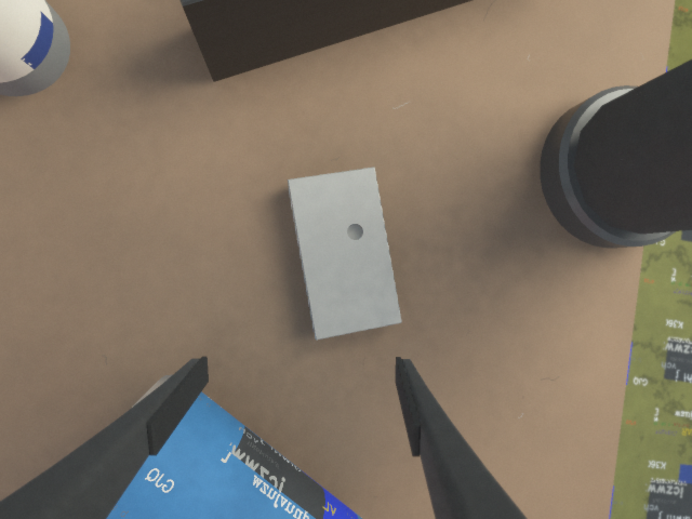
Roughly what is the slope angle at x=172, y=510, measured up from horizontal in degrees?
16°.
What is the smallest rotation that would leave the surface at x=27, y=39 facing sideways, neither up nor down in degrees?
0°.
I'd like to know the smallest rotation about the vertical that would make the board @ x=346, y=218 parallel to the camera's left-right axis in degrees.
80°.
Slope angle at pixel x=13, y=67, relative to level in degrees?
90°.
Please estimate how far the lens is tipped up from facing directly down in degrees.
8°.
